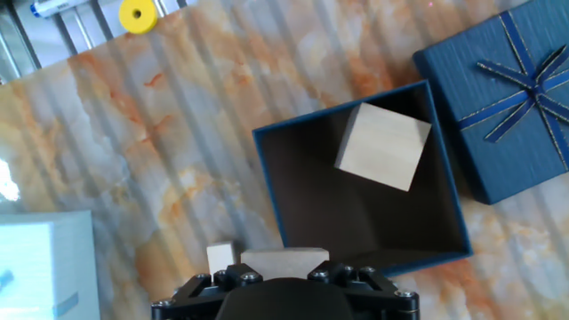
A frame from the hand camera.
> Pushing the square block at pixel (386, 134) from its left side in the image, would it travel toward the edge or the middle of the photo?
a. the middle
b. the edge
b.
> If only the right half of the picture were kept, would the square block at pixel (386, 134) be cropped out?
a. yes
b. no
b.
> If the box at pixel (386, 228) were pushed sideways toward the image's nearest edge, would it go left or right?
a. left
b. right
b.
